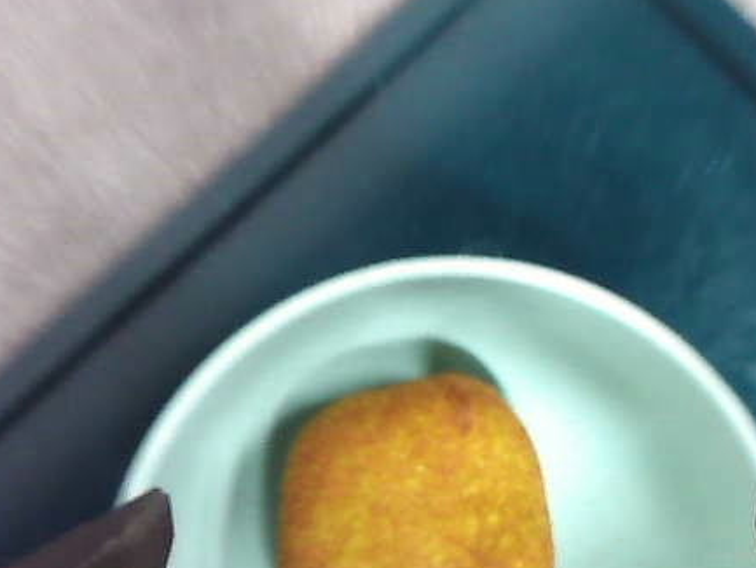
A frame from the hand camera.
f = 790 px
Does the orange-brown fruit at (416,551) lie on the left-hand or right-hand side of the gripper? left
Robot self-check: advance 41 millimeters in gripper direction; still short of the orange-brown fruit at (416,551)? no
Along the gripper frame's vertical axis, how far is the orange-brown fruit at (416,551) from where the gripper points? 22 millimeters down
